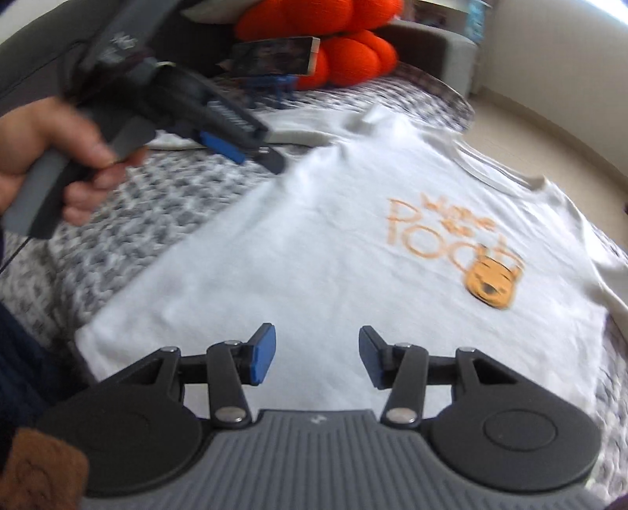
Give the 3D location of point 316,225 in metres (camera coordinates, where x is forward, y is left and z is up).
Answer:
(0.244, -0.001, 0.029)

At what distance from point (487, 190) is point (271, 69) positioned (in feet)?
1.275

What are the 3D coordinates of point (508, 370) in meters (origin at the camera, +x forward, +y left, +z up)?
(0.066, -0.056, -0.032)

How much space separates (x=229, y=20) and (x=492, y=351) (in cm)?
79.5

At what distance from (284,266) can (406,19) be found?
1748mm

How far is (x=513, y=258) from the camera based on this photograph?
21.8cm

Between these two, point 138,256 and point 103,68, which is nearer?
point 103,68

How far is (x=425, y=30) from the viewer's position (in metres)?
0.491

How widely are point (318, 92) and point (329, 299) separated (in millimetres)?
449

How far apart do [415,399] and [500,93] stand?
2.255 metres

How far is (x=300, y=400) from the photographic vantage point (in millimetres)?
159

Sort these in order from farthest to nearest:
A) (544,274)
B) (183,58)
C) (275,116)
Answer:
(183,58)
(275,116)
(544,274)

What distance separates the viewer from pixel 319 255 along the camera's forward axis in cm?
22.5

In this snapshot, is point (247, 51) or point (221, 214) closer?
point (221, 214)

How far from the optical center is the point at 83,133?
0.372 ft

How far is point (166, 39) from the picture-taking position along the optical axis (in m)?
0.516

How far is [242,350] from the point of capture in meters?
0.095

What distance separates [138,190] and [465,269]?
0.387m

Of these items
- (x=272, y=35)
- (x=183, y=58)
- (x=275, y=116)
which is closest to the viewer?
(x=275, y=116)

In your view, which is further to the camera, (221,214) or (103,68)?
(221,214)

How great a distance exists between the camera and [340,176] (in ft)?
0.929

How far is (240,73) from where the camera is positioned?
435 mm

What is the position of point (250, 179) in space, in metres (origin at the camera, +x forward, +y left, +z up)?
(0.291, 0.067, 0.084)
